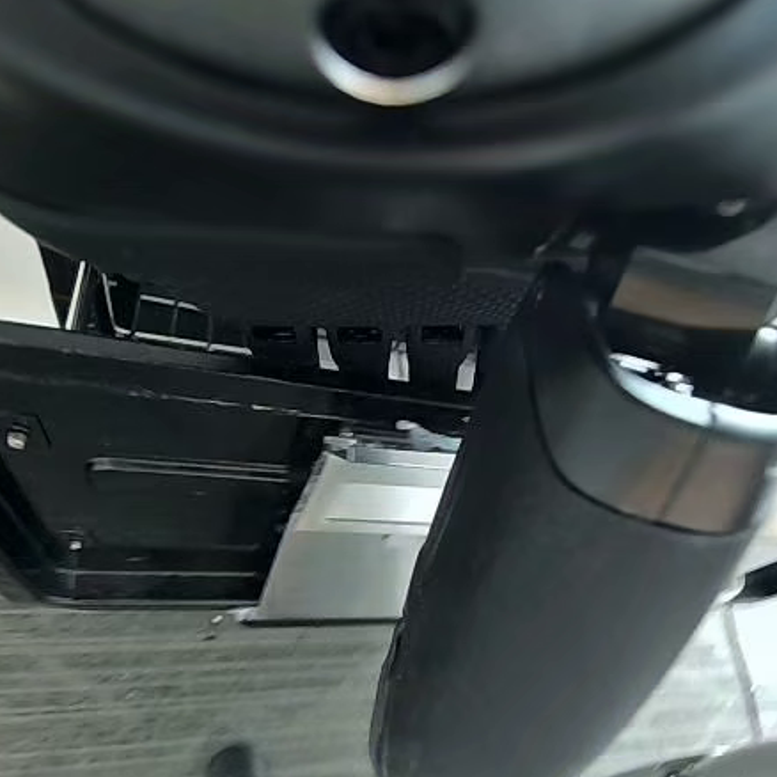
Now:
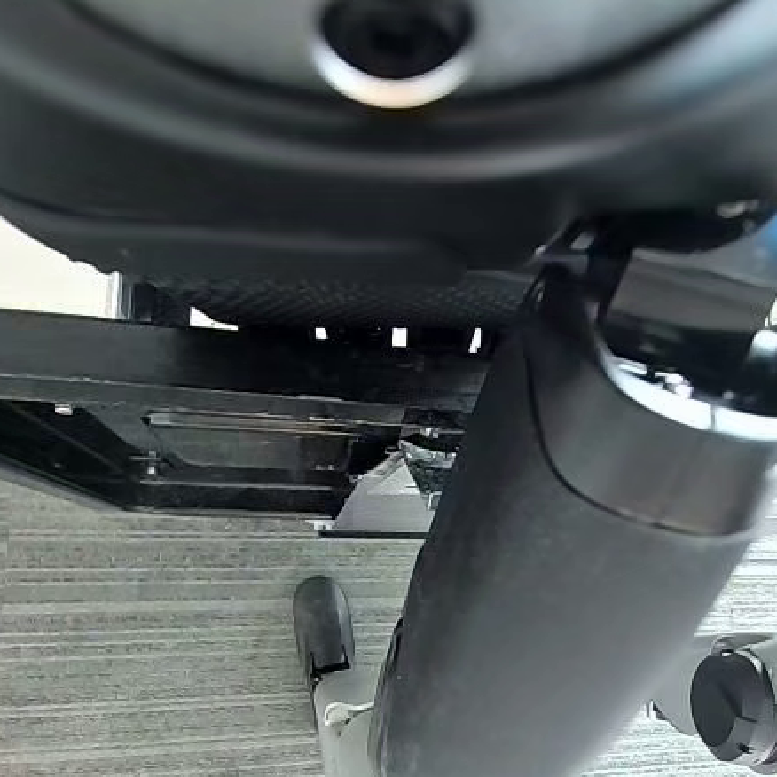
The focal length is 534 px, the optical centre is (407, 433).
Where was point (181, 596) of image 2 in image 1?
out of view
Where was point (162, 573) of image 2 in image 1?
[49, 758]
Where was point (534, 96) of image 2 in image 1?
on the gripper
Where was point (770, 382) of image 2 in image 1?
on the gripper
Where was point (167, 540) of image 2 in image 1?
[60, 714]
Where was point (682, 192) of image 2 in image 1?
on the gripper
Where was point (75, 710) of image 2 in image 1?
out of view
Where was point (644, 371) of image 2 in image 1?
on the gripper
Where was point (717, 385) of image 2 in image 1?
on the gripper
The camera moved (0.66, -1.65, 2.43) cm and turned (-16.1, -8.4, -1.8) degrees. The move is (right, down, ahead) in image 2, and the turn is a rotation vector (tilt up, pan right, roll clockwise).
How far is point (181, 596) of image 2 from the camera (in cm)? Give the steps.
Match in image 1: out of view, so can't triangulate
Depth by eye ≈ 63.2 cm
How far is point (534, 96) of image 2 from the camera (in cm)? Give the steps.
Match in image 1: it moves with the camera, so can't triangulate
Depth by eye ≈ 4.4 cm
